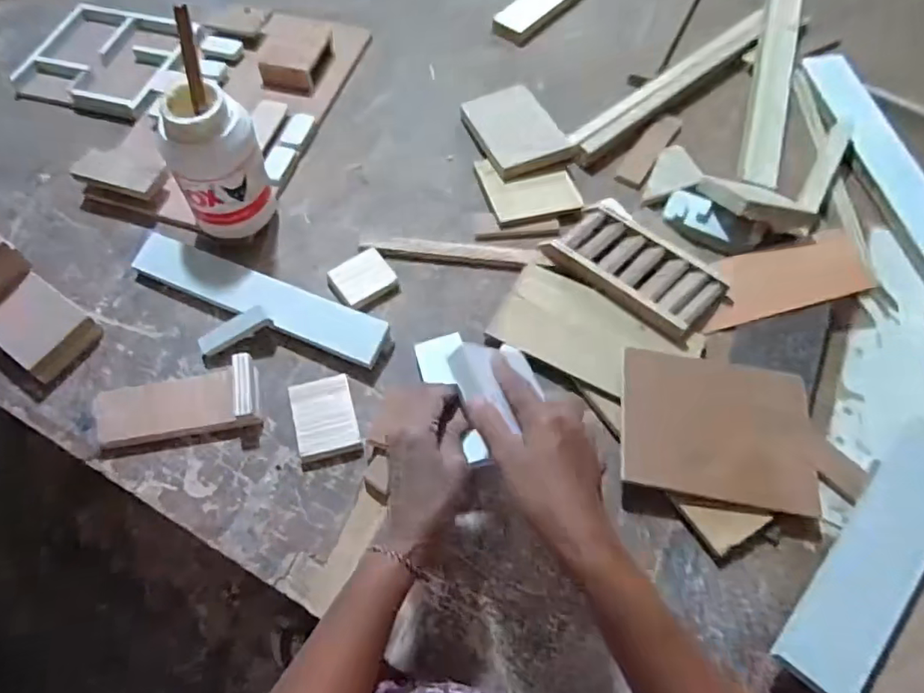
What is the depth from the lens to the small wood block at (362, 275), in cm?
62.0
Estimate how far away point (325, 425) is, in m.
0.54
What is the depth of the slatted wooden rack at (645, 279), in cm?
58.5
